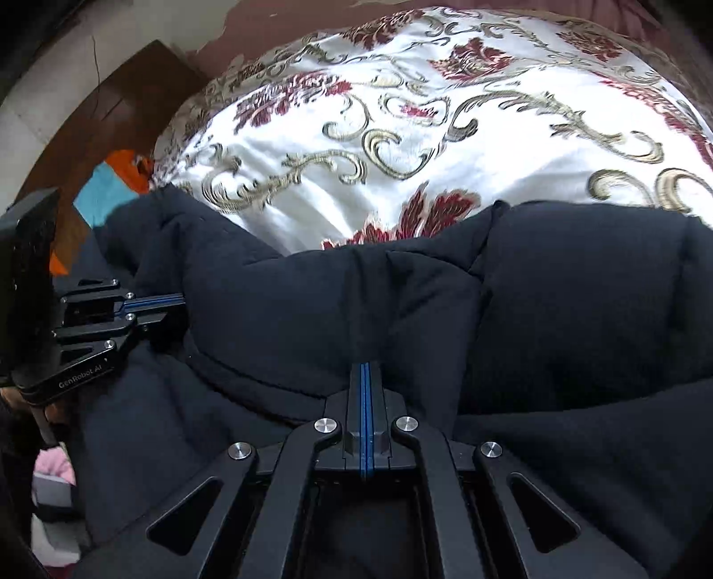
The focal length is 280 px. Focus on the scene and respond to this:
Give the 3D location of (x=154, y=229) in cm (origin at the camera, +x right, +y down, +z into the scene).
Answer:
(-16.4, -5.9, 17.3)

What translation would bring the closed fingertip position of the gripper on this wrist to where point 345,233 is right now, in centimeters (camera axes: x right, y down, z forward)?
(-1.0, -8.8, 7.7)

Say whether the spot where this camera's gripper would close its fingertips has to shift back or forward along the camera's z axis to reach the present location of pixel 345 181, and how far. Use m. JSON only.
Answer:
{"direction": "forward", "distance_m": 0.076}

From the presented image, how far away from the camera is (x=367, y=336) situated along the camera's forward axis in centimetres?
11.3

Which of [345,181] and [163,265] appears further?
[345,181]

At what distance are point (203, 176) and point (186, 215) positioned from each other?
11.0cm

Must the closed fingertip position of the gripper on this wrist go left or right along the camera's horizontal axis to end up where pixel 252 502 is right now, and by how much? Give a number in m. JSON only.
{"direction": "left", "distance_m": 0.028}

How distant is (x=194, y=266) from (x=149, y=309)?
0.048m

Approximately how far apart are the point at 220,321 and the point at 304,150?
16.6 cm

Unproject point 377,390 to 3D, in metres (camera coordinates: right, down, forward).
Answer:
(0.007, 0.032, 0.094)

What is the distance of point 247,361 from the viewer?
11.6cm

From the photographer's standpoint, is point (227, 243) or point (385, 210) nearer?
point (227, 243)

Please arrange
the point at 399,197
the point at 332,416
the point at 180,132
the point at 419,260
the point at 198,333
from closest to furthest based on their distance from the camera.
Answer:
the point at 332,416, the point at 419,260, the point at 198,333, the point at 399,197, the point at 180,132

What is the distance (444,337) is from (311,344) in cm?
5.5

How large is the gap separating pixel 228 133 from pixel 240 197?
4.70 inches

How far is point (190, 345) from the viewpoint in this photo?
0.134 meters

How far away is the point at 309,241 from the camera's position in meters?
0.209

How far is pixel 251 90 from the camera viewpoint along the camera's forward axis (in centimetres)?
52.6

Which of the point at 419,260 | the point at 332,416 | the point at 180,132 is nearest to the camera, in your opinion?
the point at 332,416

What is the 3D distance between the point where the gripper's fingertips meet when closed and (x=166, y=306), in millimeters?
132

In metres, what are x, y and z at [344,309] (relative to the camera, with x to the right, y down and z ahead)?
(-0.006, 0.003, 0.117)

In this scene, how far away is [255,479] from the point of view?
0.058m

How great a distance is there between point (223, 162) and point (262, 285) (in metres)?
0.200

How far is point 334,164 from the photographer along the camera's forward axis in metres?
0.206

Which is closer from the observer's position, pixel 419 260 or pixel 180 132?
pixel 419 260

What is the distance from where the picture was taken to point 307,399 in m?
0.109

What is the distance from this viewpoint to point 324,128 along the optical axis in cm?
21.0
